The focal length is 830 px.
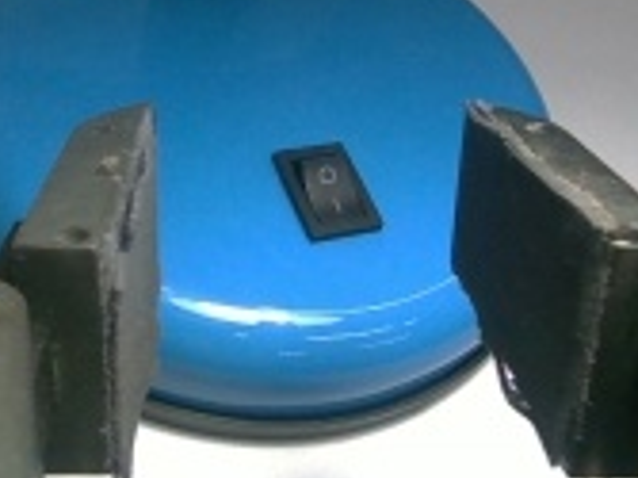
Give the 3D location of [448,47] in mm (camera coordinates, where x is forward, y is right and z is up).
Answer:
(196, 30, 45)

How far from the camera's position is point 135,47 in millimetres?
171

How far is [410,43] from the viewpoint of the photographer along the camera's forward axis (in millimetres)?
193

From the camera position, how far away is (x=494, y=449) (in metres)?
0.167

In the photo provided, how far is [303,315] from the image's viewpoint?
5.82 inches

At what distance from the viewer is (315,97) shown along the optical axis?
0.175 meters

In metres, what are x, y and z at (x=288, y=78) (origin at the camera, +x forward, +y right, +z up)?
(0.177, -0.007, 0.035)

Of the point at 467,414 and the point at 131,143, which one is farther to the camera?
the point at 467,414

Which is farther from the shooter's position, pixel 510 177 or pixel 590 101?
pixel 590 101

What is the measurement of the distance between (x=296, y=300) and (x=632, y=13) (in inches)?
6.93

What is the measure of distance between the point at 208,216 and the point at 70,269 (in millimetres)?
81

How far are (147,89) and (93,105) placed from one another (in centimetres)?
1.2

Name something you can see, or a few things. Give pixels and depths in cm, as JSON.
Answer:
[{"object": "small black rocker switch", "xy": [326, 193], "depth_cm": 16.0}]

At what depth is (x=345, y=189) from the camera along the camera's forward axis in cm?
16.1

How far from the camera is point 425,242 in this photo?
0.161m

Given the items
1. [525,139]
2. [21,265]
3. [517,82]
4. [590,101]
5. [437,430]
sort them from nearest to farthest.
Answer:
[21,265] < [525,139] < [437,430] < [517,82] < [590,101]

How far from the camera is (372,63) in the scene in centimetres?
18.6
